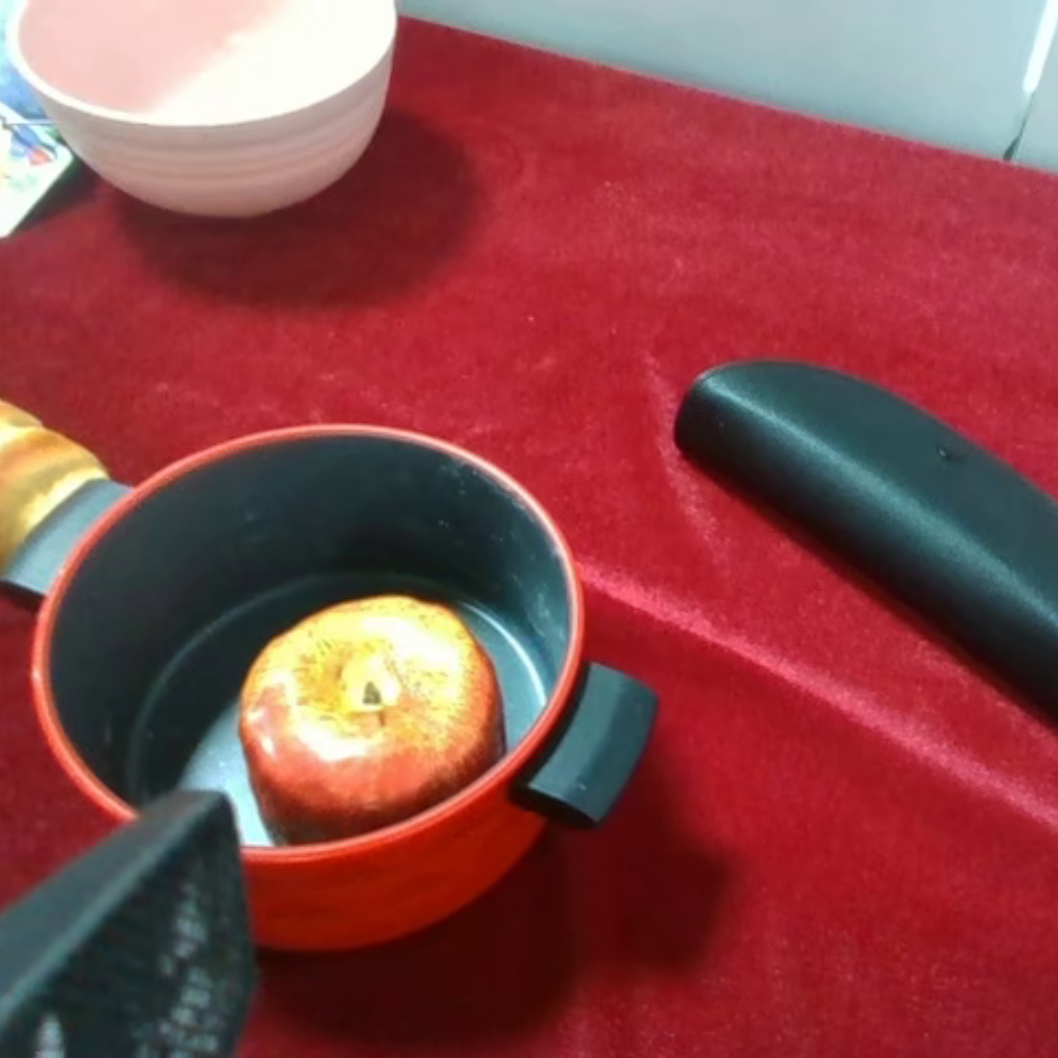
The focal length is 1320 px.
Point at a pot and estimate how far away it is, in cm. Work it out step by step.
Pixel: (411, 871)
Endpoints: (31, 665), (656, 712)
Span in the image = sqrt((656 - 31)^2 + (712 - 665)^2) = 627 px
Real span ≈ 16.3 cm
Distance from the camera = focal length * real span / span in the image = 1320 * 16.3 / 627 = 34.3 cm
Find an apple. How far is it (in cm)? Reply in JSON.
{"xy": [369, 710], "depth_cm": 34.8}
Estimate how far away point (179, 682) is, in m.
0.422
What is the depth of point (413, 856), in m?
0.338
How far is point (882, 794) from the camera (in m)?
0.420
